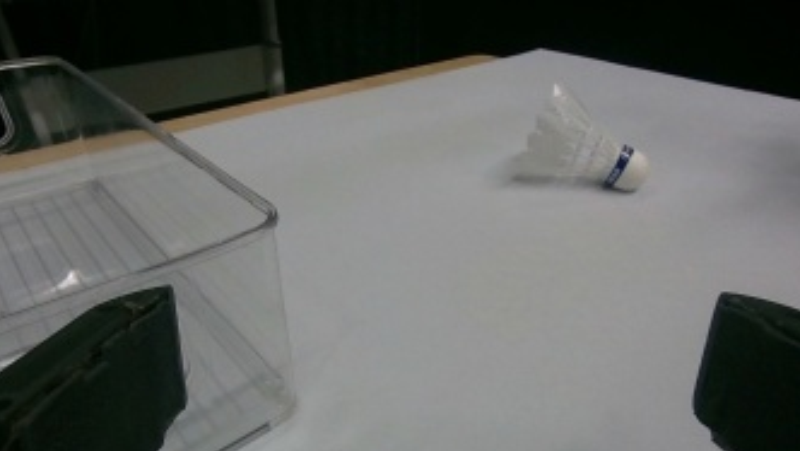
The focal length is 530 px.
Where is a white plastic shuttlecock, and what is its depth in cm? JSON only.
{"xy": [572, 153], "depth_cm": 33.8}
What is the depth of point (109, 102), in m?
0.236
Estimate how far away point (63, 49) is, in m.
1.543
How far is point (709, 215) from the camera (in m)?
0.314
